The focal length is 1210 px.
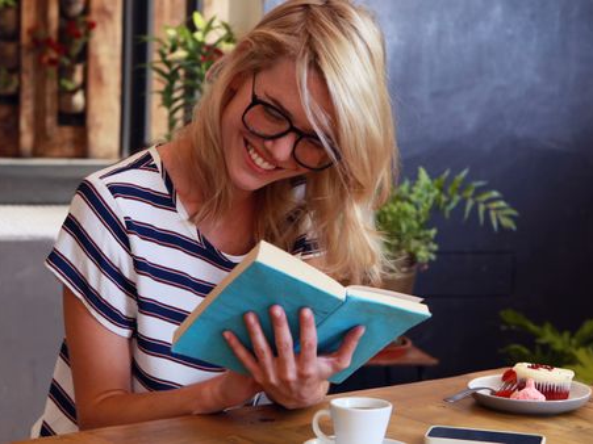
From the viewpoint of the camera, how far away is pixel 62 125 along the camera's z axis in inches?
250

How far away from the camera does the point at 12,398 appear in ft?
10.1

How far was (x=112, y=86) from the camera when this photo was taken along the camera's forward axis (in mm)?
6292

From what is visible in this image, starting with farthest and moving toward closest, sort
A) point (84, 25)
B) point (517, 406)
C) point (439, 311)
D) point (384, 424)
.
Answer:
point (84, 25), point (439, 311), point (517, 406), point (384, 424)

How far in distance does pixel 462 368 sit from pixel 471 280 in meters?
0.29

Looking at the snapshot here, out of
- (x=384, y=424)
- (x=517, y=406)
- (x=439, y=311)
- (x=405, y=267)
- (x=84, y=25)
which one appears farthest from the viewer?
(x=84, y=25)

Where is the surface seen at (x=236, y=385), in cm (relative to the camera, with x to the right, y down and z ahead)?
(-8, 22, 164)

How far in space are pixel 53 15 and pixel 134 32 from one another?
105 cm

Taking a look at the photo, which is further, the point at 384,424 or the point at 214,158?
the point at 214,158

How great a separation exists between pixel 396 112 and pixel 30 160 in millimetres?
3070

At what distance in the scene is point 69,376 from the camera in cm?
188

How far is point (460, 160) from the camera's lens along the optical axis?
146 inches

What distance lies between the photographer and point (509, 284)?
12.7 ft

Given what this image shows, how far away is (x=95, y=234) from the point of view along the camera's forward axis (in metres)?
1.77

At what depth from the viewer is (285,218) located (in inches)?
78.9

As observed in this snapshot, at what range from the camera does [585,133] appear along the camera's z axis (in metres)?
3.90

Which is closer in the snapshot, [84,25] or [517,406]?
[517,406]

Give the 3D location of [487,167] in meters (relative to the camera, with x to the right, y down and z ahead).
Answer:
(0.59, -0.17, 3.77)

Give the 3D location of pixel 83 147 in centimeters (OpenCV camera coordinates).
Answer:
(-112, -39, 638)

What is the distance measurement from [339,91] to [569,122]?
232 cm

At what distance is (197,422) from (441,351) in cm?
227

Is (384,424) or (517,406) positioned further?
(517,406)

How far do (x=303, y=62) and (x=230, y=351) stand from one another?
0.43 metres
